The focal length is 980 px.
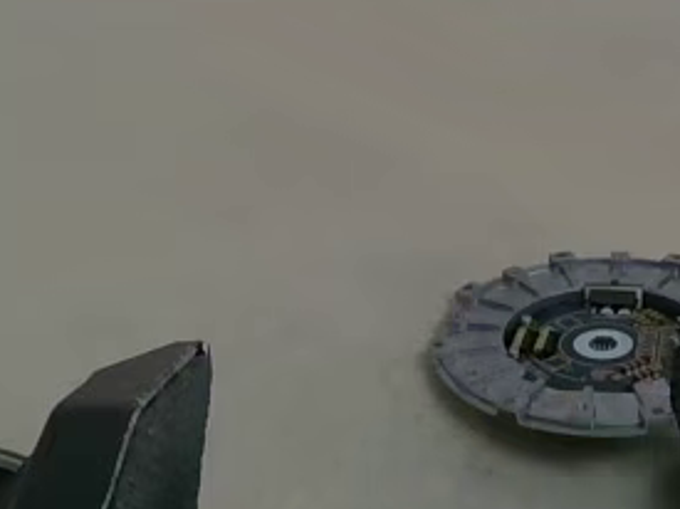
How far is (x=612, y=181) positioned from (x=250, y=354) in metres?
0.18

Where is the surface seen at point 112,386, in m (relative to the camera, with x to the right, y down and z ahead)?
(-0.019, 0.011, 0.083)

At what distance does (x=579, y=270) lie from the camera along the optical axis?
29.2 centimetres

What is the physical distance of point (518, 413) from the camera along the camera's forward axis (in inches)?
9.07

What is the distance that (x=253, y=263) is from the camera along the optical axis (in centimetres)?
30.3

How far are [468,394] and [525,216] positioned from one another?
12.0cm

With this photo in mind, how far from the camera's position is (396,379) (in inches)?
10.39

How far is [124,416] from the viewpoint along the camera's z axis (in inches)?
3.00

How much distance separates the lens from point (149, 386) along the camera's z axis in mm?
83

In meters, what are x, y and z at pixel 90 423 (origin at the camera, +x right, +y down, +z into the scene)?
(-0.019, 0.013, 0.075)

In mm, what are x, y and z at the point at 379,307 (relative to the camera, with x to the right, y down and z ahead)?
(12, 16, 290)

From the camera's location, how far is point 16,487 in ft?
0.23

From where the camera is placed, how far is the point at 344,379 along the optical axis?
10.30 inches

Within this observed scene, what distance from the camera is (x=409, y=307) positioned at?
0.29 m
